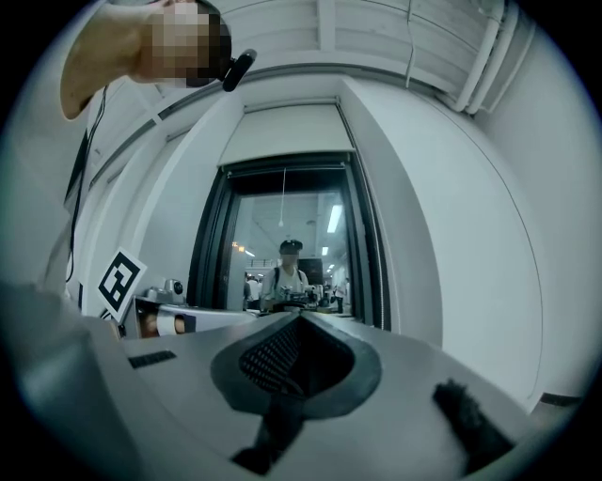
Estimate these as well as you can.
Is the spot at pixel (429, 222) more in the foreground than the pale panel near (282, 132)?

yes

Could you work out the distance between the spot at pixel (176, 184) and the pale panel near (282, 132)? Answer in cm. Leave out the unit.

63.5

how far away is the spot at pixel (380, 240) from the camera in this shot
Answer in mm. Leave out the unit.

482

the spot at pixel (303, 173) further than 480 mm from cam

yes

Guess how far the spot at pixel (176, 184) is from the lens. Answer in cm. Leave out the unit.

40.4

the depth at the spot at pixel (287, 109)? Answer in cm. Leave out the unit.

84.0

